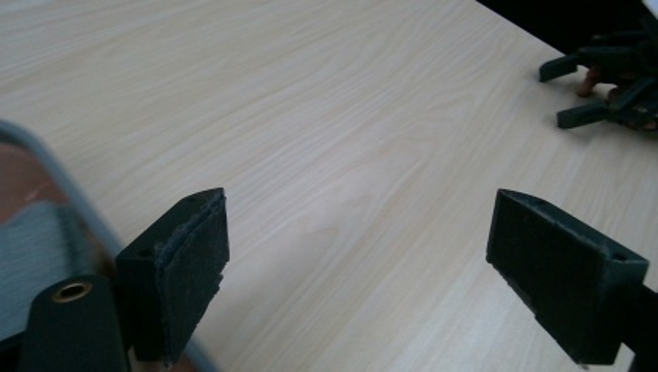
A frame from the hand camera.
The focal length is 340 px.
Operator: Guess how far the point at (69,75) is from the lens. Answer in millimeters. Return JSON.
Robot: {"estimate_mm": 271}
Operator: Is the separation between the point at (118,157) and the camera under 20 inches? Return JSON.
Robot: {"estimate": true}
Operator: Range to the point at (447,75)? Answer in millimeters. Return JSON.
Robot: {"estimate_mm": 386}
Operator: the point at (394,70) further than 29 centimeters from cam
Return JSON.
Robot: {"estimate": true}
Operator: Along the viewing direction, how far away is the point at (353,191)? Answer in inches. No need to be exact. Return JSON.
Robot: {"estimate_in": 11}
